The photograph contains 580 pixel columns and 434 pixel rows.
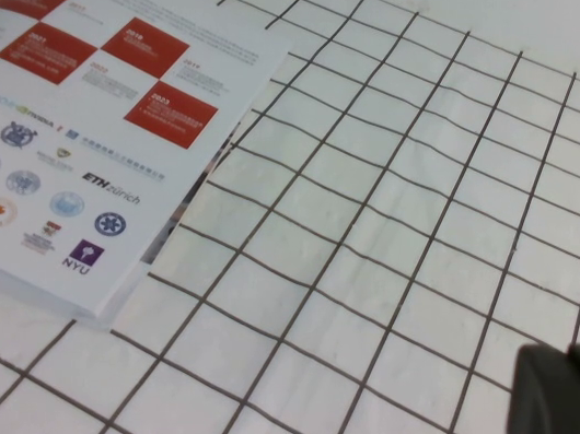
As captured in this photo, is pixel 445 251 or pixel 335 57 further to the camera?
pixel 335 57

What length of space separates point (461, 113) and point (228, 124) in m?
0.18

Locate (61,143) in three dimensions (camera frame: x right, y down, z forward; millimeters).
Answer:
(-135, -43, 397)

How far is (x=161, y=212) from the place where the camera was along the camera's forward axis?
1.263ft

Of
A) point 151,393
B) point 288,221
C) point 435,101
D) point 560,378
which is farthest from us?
point 435,101

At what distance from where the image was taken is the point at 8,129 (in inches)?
15.52

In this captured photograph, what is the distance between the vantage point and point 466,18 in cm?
56.8

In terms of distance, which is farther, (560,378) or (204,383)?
(204,383)

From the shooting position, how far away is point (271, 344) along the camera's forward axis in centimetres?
34.6

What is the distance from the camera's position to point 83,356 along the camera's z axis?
1.067 feet

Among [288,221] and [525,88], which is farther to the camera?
[525,88]

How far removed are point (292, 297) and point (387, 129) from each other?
0.544ft

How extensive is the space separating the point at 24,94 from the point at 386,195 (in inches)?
9.26

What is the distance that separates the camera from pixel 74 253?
13.96 inches

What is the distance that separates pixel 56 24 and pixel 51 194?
15.3 centimetres

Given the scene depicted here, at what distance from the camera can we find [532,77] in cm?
54.4

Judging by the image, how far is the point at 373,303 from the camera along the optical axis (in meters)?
0.37

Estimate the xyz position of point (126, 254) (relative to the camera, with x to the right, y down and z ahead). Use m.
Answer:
(-0.089, 0.020, 0.362)

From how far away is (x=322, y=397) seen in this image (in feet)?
1.09

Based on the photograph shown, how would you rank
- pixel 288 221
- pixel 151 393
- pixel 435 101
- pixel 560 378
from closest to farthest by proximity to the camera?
pixel 560 378
pixel 151 393
pixel 288 221
pixel 435 101

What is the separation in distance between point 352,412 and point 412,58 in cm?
31.0

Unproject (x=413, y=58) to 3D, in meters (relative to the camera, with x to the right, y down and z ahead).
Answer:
(0.099, -0.128, 0.533)

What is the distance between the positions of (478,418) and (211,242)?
0.17 meters
